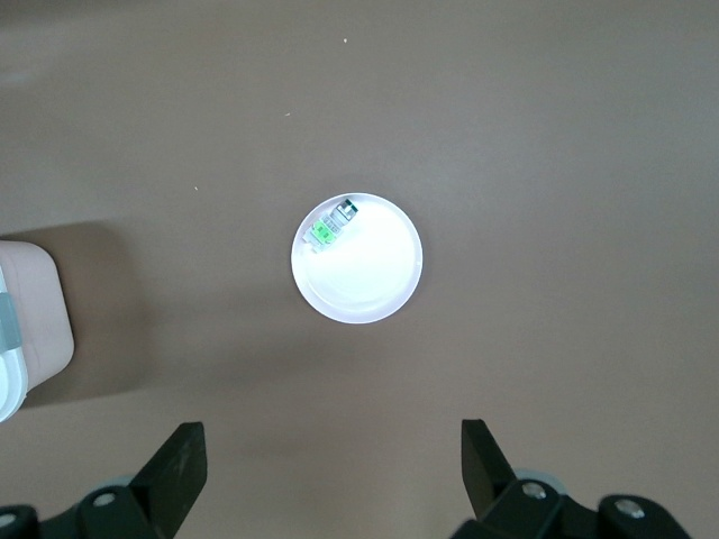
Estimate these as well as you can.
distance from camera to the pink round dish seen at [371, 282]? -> 62.9 centimeters
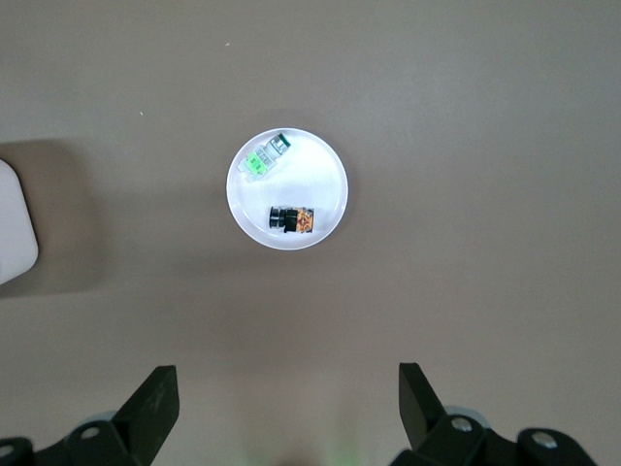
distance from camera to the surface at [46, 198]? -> 60.8 centimeters
